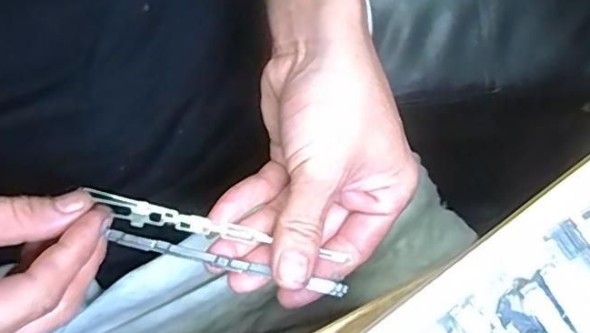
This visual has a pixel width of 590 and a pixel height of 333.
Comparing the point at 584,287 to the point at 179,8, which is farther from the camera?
the point at 179,8

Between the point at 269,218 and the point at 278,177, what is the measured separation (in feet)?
0.079

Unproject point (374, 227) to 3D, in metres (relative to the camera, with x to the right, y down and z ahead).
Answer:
(0.041, 0.031, 0.288)

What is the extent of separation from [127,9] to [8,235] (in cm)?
13.2

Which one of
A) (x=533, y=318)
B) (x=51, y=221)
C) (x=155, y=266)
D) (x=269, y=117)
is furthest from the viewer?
(x=155, y=266)

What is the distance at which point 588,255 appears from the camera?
0.814 feet

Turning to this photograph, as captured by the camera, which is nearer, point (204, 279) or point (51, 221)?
point (51, 221)

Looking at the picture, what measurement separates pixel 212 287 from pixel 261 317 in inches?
2.23

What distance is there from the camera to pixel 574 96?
686mm

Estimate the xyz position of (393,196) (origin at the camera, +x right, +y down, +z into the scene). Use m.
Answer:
(0.050, 0.016, 0.285)

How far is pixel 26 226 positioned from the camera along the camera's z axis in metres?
0.265

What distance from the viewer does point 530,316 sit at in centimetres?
23.7

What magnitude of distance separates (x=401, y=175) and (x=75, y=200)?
16.1 cm

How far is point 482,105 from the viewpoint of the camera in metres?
0.773

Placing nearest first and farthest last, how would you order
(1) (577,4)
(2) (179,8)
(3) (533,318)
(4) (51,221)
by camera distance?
1. (3) (533,318)
2. (4) (51,221)
3. (2) (179,8)
4. (1) (577,4)

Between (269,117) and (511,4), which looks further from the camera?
(511,4)

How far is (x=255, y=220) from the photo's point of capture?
0.968ft

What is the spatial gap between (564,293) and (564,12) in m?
0.569

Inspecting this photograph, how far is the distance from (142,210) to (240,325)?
0.637ft

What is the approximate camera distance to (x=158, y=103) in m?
0.371

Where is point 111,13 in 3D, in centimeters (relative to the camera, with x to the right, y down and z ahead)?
(-9.9, -8.3, 30.6)

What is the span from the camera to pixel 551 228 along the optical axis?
25.1 cm

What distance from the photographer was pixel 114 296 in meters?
0.399
